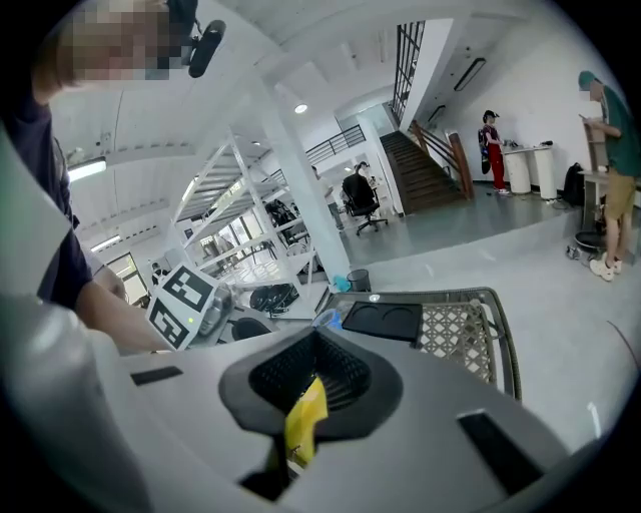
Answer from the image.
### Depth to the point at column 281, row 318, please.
roughly 152.6 cm

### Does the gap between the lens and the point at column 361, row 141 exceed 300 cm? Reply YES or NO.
YES

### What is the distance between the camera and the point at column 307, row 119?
roughly 570.9 cm

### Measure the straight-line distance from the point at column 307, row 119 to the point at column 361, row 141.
roughly 270.7 cm

